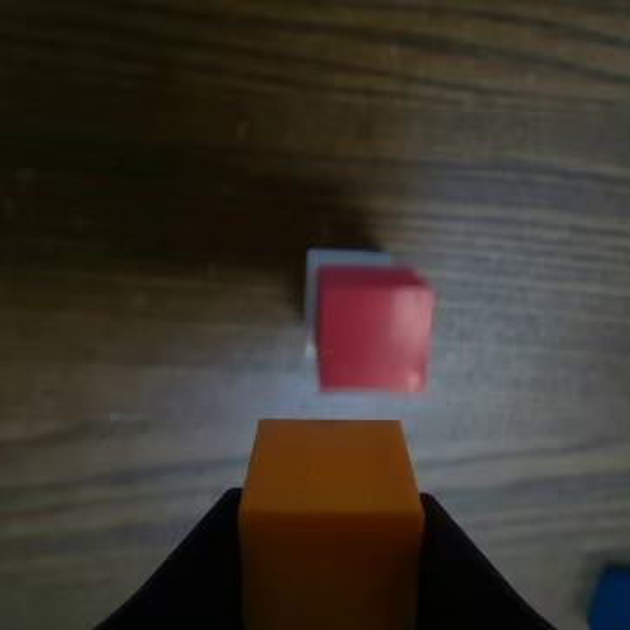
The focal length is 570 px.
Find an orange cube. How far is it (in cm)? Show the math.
Location: (331, 513)
Opposite edges: (238, 525), (422, 525)
Span in the image = 422 - 238 = 184 px
Actual span: about 2.6 cm
Depth = focal length * actual span / span in the image = 570 * 2.6 / 184 = 8.1 cm
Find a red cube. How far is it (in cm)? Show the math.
Location: (375, 298)
Opposite edges: (317, 329), (429, 329)
Span in the image = 429 - 317 = 112 px
Actual span: about 2.5 cm
Depth = focal length * actual span / span in the image = 570 * 2.5 / 112 = 12.7 cm
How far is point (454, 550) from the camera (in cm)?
7.5
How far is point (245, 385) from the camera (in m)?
0.19
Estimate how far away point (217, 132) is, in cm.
16.7
